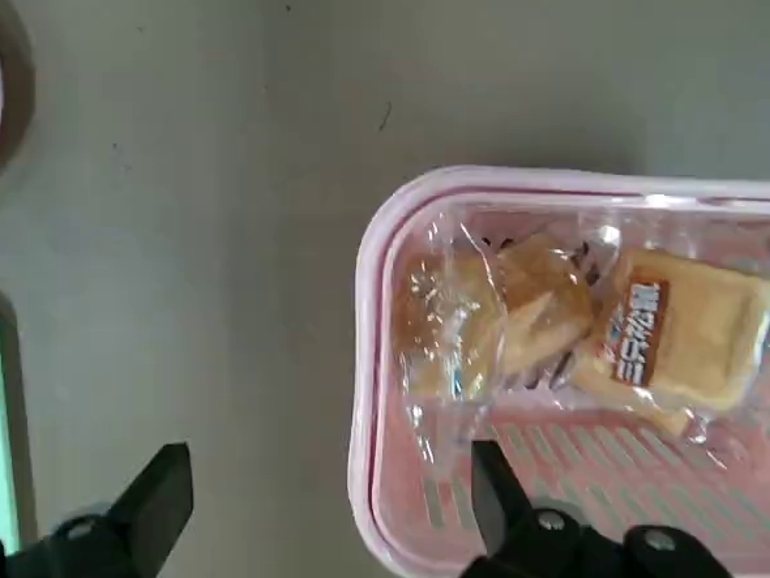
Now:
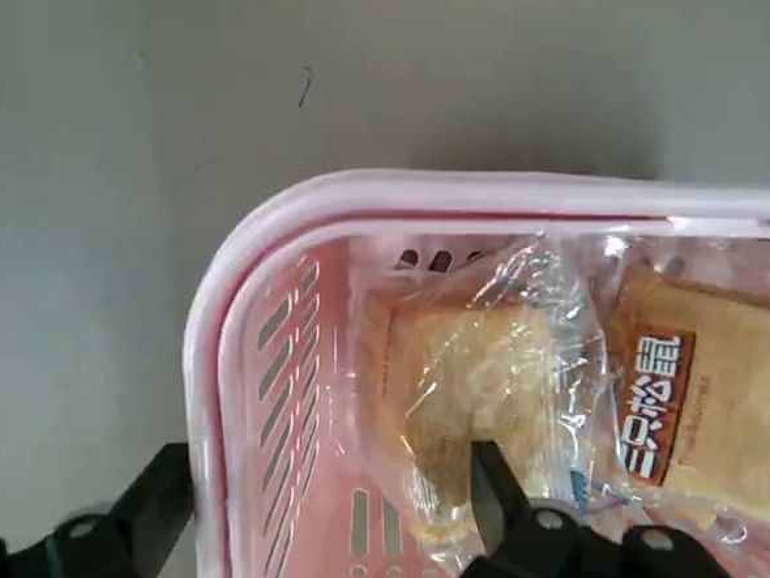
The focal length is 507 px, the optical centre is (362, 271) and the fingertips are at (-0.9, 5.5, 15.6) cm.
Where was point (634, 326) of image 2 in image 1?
[628, 279]
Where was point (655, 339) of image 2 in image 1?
[642, 286]
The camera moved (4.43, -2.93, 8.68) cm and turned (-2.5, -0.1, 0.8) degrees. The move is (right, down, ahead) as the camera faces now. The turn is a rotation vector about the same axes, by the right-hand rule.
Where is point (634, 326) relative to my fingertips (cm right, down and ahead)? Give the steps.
Same point in image 1: (628, 279)
Lens distortion: small
Corrected for the turn = (628, 279) rotated by (2.5, 0.1, -0.8) degrees = (629, 253)
Parallax in y = 253 - 326 = -73 px
Pixels from centre = 253 - 271 = -18 px
Depth = (focal length * move down - pixels from centre * move ahead) / parallax = (507 * (-2.93) - (-18) * 8.68) / (-73) = (-1485.51 - (-156.24)) / (-73) = -1329.27 / (-73) = 18.2 cm
Right of the camera = (x - centre x) * depth / focal length = (634 - 362) * 18.2 / 507 = 9.8 cm
Down from the camera = (y - centre y) * depth / focal length = (326 - 271) * 18.2 / 507 = 2.0 cm
Offset = (right, down, depth) - fingertips = (9.8, 2.0, 18.2) - (-0.9, 5.5, 15.6) = (10.7, -3.5, 2.6) cm
Between the fingers? no
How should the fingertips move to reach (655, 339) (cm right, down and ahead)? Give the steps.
Same point in image 1: (642, 286)
Lens distortion: small
Corrected for the turn = (642, 286) rotated by (2.5, 0.1, -0.8) degrees = (643, 260)
Parallax in y = 260 - 339 = -79 px
Pixels from centre = 260 - 271 = -11 px
Depth = (focal length * move down - pixels from centre * move ahead) / parallax = (507 * (-2.93) - (-11) * 8.68) / (-79) = (-1485.51 - (-95.48)) / (-79) = -1390.03 / (-79) = 17.6 cm
Right of the camera = (x - centre x) * depth / focal length = (655 - 362) * 17.6 / 507 = 10.2 cm
Down from the camera = (y - centre y) * depth / focal length = (339 - 271) * 17.6 / 507 = 2.4 cm
Offset = (right, down, depth) - fingertips = (10.2, 2.4, 17.6) - (-0.9, 5.5, 15.6) = (11.1, -3.1, 2.0) cm
Between the fingers? no
